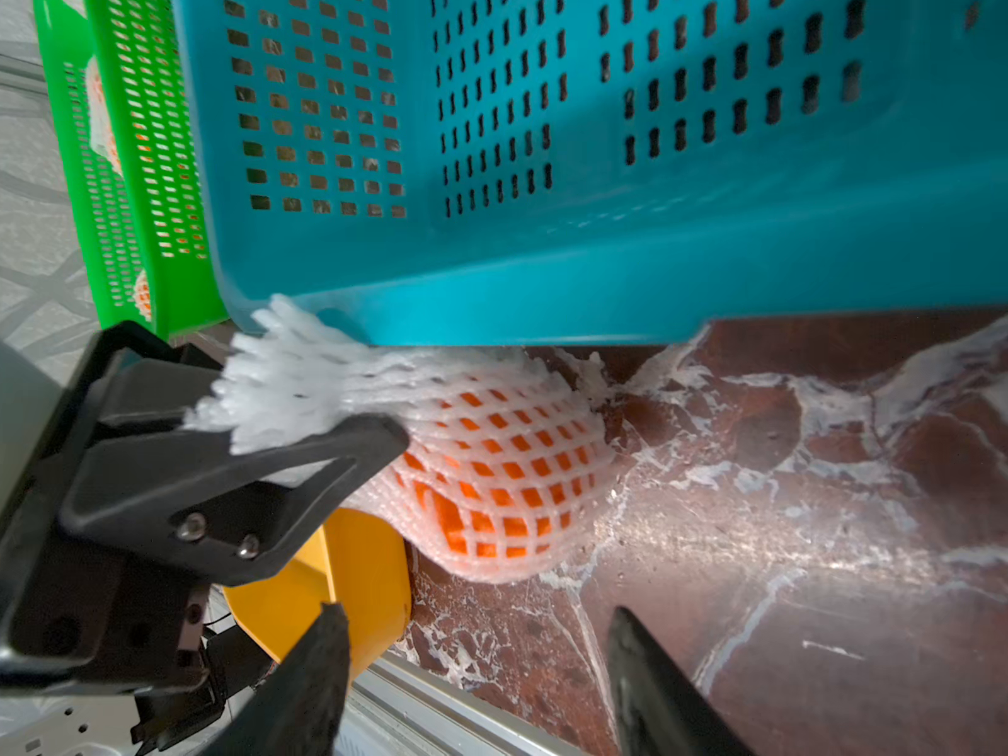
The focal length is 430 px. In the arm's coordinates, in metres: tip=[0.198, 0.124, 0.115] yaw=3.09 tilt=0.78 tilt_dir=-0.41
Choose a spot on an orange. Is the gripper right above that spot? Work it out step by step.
Orange: pixel (503, 484)
Where the gripper would land: (659, 468)
Gap right in the image: about -0.019 m
Gap up in the image: about 0.014 m (as if seen from straight overhead; perspective puts the point's pixel below the landing spot)
Image right, in the arm's axes = (cos(yaw), sin(yaw)) = (cos(3.09), sin(3.09)) = (-0.999, 0.052)
Image up, in the arm's axes = (-sin(yaw), cos(yaw)) = (-0.052, -0.999)
Move = gap right * image right + gap up * image up = -0.019 * (-0.999, 0.052) + 0.014 * (-0.052, -0.999) = (0.018, -0.015) m
New position = tip + move = (0.198, 0.124) + (0.018, -0.015) = (0.216, 0.109) m
Length of the move = sqrt(0.018^2 + (-0.015)^2) = 0.023 m
Lined up (within 0.02 m)? 0.023 >= 0.02, so no
